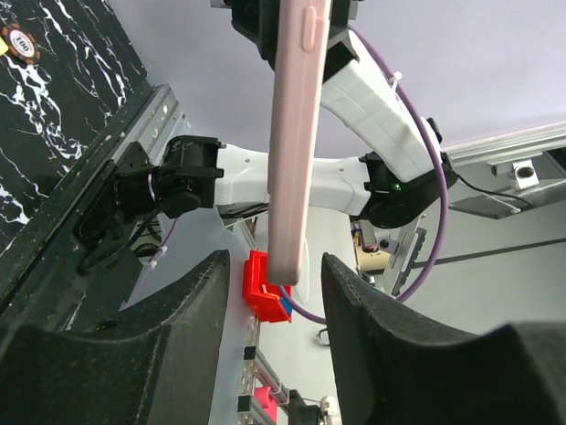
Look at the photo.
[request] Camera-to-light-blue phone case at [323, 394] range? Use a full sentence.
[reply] I don't see any light-blue phone case in this image.
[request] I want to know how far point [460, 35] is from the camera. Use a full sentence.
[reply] The depth of point [460, 35] is 58.2 centimetres.
